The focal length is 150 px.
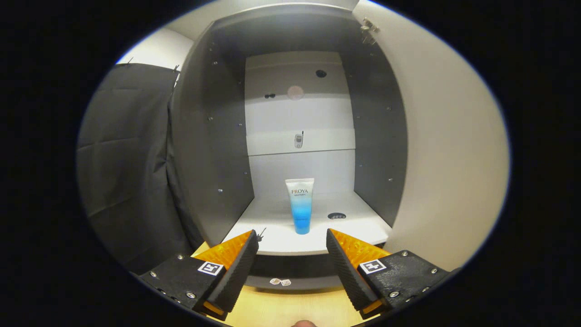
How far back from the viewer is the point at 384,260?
64 millimetres

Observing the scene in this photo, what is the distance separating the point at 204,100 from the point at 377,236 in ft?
1.471

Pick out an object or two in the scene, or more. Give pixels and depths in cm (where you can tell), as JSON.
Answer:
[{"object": "cabinet", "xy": [209, 136], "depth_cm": 24.4}, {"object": "black curtain", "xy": [127, 167]}, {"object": "wooden tabletop", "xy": [282, 308]}]

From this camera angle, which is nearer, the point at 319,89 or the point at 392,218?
the point at 392,218

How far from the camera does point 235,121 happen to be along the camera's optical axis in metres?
0.366

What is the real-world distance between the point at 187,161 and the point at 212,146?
84mm

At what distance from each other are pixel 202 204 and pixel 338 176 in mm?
395

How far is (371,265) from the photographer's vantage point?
0.205ft

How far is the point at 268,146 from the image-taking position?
0.451 meters

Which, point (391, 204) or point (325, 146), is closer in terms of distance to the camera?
point (391, 204)

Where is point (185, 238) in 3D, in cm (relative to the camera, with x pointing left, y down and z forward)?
(72.2, 52.4, 68.7)

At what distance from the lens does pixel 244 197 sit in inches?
15.72

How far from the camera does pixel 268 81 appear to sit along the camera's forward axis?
407 mm

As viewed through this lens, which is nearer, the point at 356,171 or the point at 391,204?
the point at 391,204

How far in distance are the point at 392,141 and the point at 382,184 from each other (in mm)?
111

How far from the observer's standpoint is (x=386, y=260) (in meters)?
0.064

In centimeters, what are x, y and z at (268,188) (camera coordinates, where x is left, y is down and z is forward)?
(8.5, 7.1, 48.1)

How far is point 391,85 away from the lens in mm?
178
